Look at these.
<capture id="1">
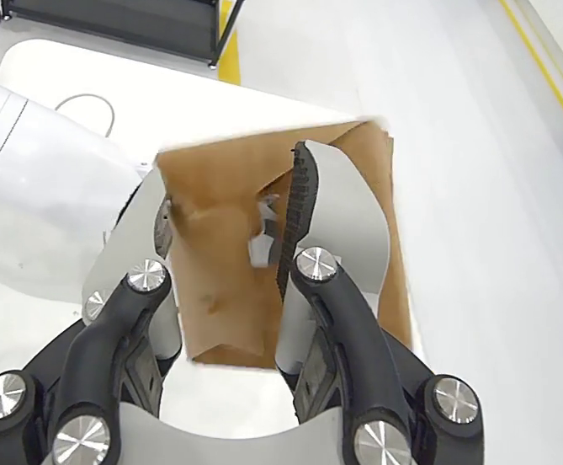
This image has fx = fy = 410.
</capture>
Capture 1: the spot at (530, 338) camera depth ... 156.4 cm
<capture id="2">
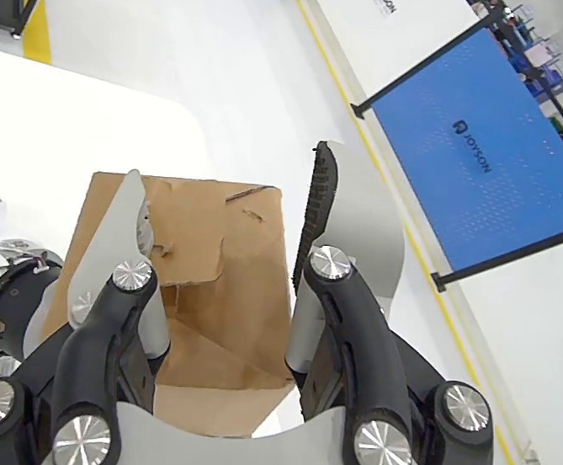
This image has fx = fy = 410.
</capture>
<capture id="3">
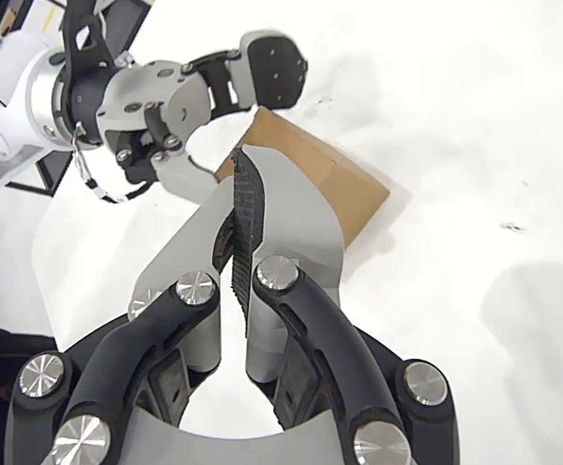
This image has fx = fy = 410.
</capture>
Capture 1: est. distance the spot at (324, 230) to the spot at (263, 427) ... 41.4 cm
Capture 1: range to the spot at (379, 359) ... 7.8 cm
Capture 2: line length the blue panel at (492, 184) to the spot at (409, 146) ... 59.5 cm
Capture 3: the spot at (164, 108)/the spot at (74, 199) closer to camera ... the spot at (164, 108)
